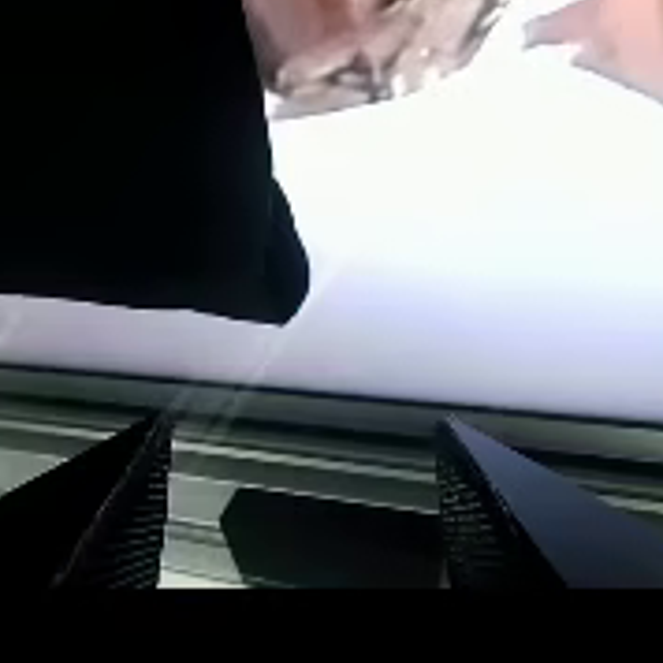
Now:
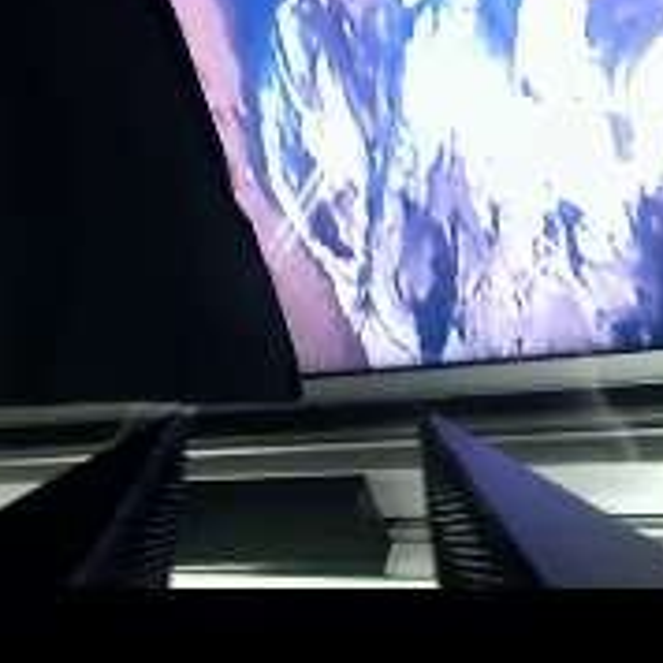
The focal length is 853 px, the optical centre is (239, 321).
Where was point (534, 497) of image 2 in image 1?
on the gripper
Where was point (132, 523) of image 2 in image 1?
on the gripper
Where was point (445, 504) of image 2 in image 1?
on the gripper
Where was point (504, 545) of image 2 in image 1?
on the gripper
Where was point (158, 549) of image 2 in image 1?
on the gripper
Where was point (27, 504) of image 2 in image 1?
on the gripper
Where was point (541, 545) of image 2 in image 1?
on the gripper
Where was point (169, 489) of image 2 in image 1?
on the gripper
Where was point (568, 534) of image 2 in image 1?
on the gripper
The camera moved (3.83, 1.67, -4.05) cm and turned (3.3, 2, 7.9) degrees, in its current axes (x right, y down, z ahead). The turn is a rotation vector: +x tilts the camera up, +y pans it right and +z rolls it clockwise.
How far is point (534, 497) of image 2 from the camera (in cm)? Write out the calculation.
In image 1: it moves with the camera, so can't triangulate
Depth ≈ 13.0 cm
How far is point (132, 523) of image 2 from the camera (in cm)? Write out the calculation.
In image 1: it moves with the camera, so can't triangulate
Depth ≈ 14.0 cm
